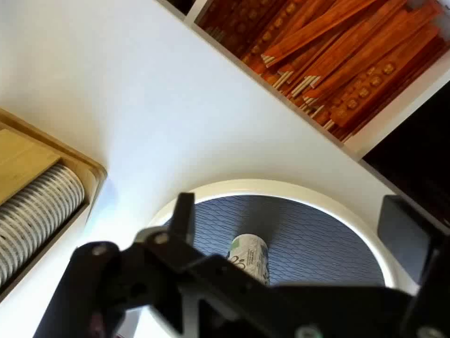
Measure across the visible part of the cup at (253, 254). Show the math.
Physical span ≈ 7.0 cm
Endpoints: (232, 240), (268, 265)
Span in pixels = √((268 - 232)² + (265 - 240)²) = 44 px
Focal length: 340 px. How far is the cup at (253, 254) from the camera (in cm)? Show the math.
Distance from the camera = focal length × physical span / span in pixels = 340 × 7.0 / 44 = 54.1 cm
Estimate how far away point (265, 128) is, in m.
0.496
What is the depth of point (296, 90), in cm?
57.4
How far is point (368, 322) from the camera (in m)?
0.083
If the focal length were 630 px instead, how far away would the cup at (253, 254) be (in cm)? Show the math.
Distance from the camera = focal length × physical span / span in pixels = 630 × 7.0 / 44 = 100.2 cm
